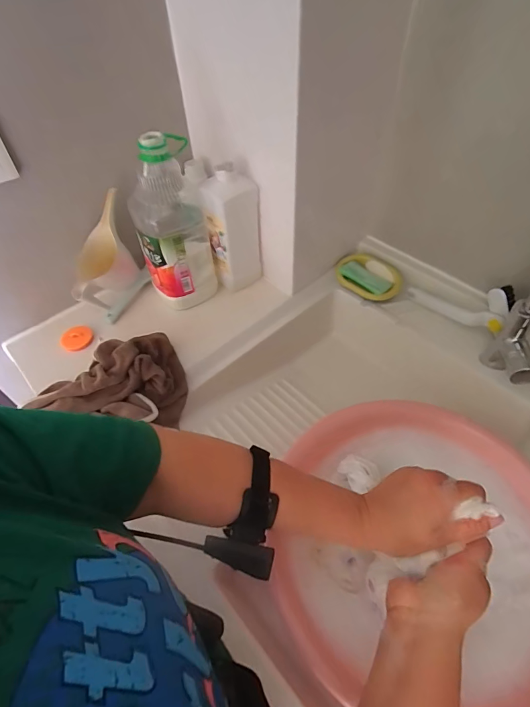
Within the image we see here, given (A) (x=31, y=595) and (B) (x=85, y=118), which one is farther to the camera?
(B) (x=85, y=118)

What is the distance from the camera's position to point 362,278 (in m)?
0.743

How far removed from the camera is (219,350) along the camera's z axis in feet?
2.201

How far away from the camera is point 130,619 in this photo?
225 millimetres

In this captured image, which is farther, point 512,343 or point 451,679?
point 512,343

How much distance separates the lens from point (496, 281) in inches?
27.34

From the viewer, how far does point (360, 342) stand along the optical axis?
0.757 meters

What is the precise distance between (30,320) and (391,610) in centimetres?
71.0

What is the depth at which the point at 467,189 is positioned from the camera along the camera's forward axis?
2.172 ft

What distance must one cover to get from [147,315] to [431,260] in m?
0.567

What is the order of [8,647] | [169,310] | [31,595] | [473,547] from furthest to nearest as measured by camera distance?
[169,310] > [473,547] > [31,595] > [8,647]

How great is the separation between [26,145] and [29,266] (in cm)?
18.6

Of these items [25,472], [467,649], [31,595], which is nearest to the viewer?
[31,595]

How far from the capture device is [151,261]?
0.649m

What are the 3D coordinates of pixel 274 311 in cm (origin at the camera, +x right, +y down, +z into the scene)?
(1.9, -8.0, 71.9)

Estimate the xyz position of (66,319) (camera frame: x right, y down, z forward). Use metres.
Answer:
(-0.381, -0.065, 0.724)

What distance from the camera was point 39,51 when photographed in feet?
1.251

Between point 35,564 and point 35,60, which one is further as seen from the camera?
point 35,60

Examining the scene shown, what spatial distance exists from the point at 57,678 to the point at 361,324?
26.51 inches

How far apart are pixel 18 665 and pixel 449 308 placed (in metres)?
0.716

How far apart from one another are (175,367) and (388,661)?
18.55 inches

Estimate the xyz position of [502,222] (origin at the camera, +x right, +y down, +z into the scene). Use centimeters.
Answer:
(41.4, -22.8, 65.6)

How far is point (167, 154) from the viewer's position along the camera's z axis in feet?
1.787
